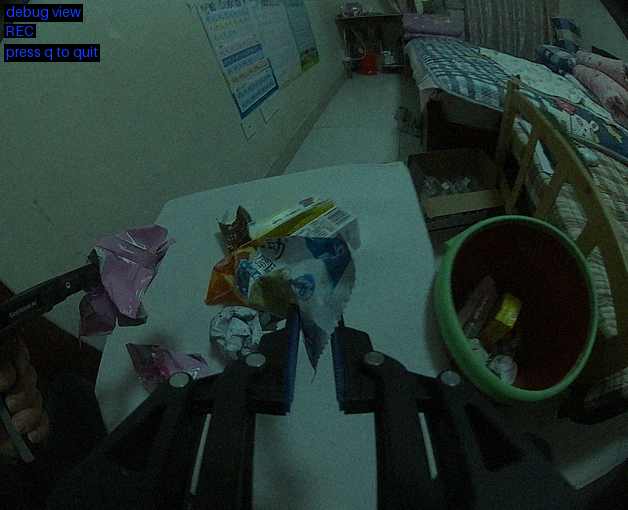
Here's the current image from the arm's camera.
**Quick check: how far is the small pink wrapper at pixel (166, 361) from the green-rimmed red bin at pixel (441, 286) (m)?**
Around 0.333m

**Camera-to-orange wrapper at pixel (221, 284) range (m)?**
Around 0.313m

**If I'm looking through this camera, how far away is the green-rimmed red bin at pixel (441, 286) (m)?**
Around 0.239m

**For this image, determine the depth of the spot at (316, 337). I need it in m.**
Around 0.103m

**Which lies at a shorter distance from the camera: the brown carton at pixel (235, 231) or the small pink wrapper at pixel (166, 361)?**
The small pink wrapper

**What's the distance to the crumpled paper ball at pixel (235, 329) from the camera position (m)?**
Around 0.248m

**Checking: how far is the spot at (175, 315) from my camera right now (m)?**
Around 0.333m

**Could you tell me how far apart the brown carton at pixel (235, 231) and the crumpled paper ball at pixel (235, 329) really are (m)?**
Around 0.185m

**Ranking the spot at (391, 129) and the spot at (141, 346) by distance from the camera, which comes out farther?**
The spot at (391, 129)

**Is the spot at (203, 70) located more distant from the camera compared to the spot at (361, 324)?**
Yes

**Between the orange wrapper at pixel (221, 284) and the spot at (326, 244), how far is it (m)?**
Around 0.233m

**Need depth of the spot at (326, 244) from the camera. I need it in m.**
Around 0.123m

